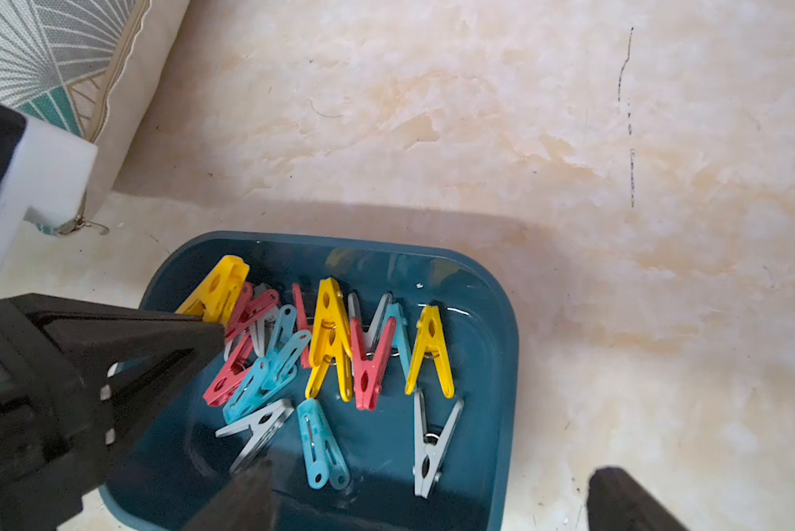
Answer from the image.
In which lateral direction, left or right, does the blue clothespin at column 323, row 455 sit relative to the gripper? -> Left.
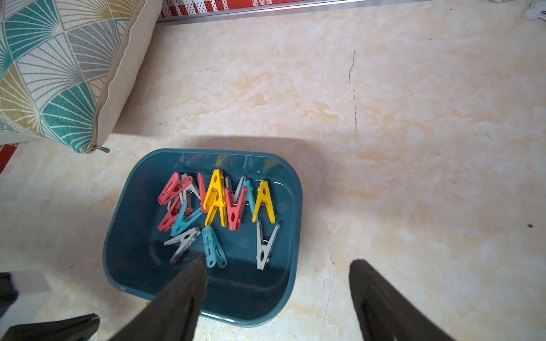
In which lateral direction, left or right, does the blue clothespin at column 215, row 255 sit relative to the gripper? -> Left.
